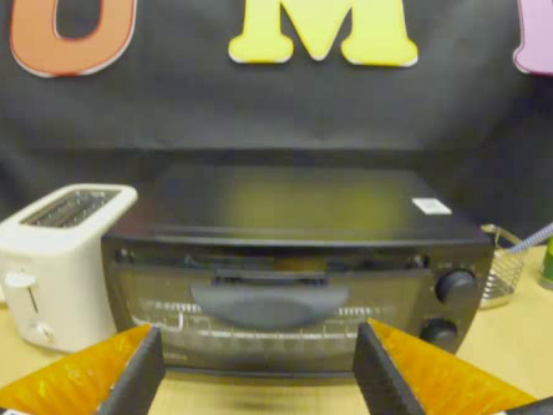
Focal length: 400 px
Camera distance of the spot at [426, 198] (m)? 0.405
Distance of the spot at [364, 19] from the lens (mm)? 634
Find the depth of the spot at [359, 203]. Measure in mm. 387
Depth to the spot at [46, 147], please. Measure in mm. 652
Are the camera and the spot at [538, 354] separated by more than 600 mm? no
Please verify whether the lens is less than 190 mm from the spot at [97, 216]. no
